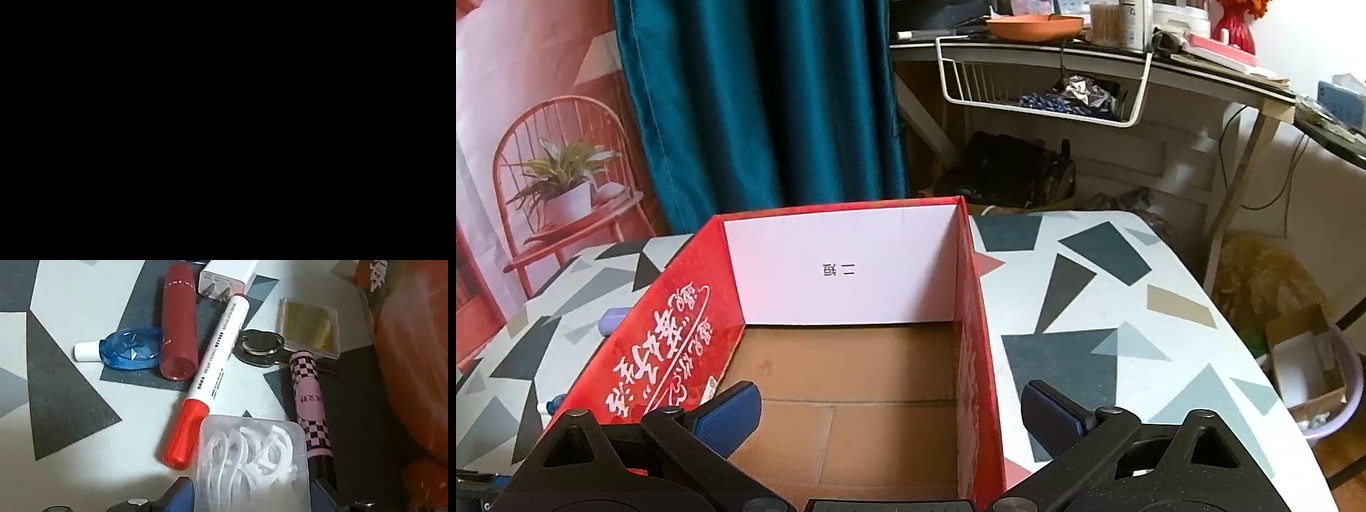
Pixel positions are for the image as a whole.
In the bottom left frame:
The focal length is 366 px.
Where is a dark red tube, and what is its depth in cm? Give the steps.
Pixel: (177, 322)
Opposite edges: (161, 320), (196, 322)
Size in pixels = sqrt((196 - 161)^2 + (322 - 320)^2) = 35 px
True size: about 2.3 cm
Depth = focal length * true size / size in pixels = 366 * 2.3 / 35 = 24.1 cm
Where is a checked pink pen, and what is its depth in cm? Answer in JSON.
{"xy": [310, 407], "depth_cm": 20.2}
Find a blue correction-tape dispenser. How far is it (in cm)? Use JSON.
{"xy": [127, 349], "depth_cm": 20.8}
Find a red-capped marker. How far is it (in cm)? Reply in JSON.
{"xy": [208, 368], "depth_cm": 21.1}
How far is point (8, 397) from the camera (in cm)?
18.6
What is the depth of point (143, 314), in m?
0.248
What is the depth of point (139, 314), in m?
0.247
